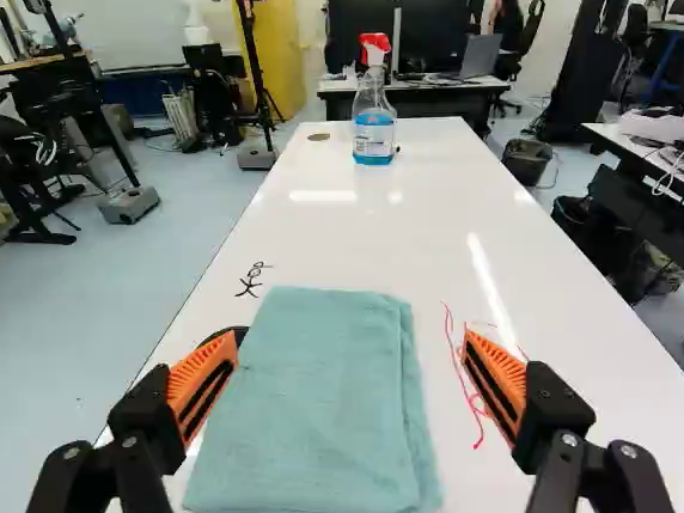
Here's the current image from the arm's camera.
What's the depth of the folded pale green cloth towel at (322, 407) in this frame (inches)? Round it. 10 in
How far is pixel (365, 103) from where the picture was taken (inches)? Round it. 28 in
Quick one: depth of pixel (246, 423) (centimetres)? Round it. 25 cm
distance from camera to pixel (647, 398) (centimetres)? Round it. 24 cm
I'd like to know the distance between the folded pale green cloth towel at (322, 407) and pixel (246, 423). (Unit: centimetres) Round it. 7 cm
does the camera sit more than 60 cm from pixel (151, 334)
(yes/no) yes
